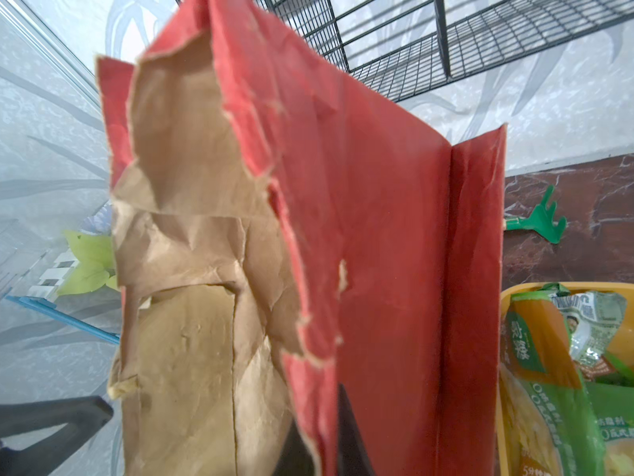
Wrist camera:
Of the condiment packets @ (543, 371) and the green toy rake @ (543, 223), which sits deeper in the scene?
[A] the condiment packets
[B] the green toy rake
[B]
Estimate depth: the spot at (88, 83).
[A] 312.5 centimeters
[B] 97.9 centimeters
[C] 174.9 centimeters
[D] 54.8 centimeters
[D]
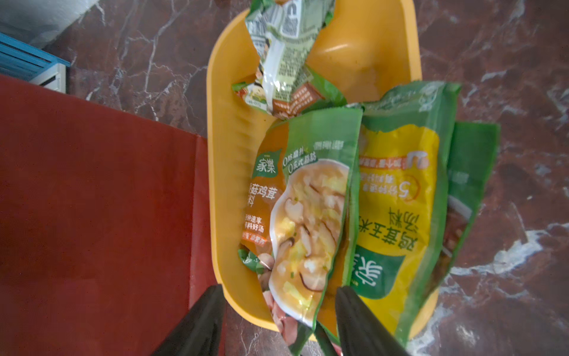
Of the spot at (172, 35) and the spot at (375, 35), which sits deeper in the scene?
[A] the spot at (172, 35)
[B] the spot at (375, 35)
[A]
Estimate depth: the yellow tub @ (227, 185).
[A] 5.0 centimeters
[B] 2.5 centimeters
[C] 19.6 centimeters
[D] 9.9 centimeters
[C]
